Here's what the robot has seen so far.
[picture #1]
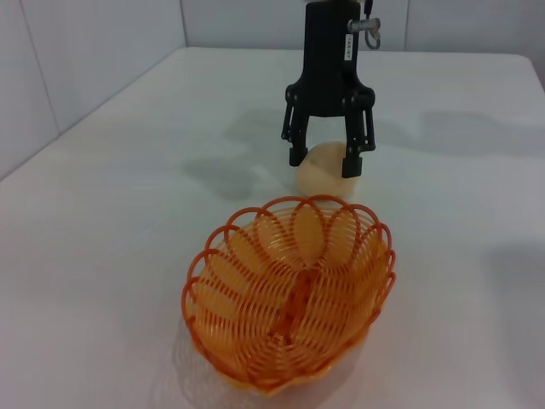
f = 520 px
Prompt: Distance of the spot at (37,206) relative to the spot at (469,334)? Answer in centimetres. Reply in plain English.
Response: Straight-line distance, the spot at (469,334) to the spot at (37,206): 40.2 cm.

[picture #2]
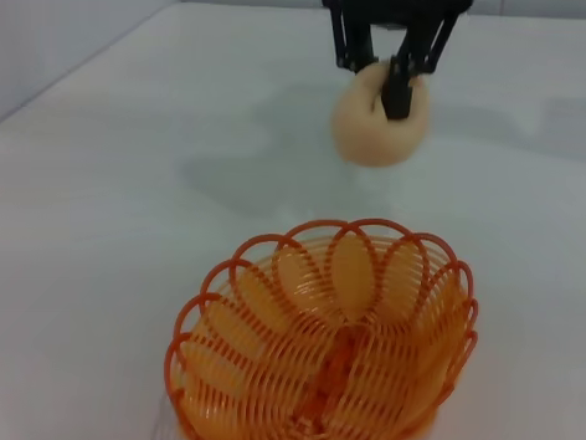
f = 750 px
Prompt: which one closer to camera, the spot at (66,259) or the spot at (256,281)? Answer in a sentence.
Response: Of the spot at (66,259) and the spot at (256,281), the shallower in depth is the spot at (256,281).

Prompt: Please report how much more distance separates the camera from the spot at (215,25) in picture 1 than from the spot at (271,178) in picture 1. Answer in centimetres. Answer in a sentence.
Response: Subtracting the depth of the spot at (271,178) in picture 1 from that of the spot at (215,25) in picture 1 gives 35.9 cm.

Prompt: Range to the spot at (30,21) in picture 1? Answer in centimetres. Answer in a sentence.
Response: The image puts the spot at (30,21) in picture 1 at a depth of 56.0 cm.

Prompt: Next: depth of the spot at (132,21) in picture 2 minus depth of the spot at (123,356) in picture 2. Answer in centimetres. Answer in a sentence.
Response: Subtracting the depth of the spot at (123,356) in picture 2 from that of the spot at (132,21) in picture 2 gives 43.8 cm.

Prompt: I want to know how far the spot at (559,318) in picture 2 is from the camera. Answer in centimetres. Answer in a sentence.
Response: The spot at (559,318) in picture 2 lies at roughly 41.4 cm from the camera.

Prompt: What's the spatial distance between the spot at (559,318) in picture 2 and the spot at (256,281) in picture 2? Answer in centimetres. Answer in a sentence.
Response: The spot at (559,318) in picture 2 and the spot at (256,281) in picture 2 are 16.9 cm apart.

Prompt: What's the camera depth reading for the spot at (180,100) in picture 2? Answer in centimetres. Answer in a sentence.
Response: The camera's distance to the spot at (180,100) in picture 2 comes out to 68.6 cm.

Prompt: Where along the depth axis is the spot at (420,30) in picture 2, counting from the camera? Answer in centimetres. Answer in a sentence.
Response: The estimated depth of the spot at (420,30) in picture 2 from the camera is 44.0 cm.

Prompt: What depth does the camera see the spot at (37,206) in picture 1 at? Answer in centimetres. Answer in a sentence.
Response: The range from the camera to the spot at (37,206) in picture 1 is 50.9 cm.

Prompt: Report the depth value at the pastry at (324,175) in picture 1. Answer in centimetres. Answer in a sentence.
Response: From where the picture was taken, the pastry at (324,175) in picture 1 is about 47.1 cm away.

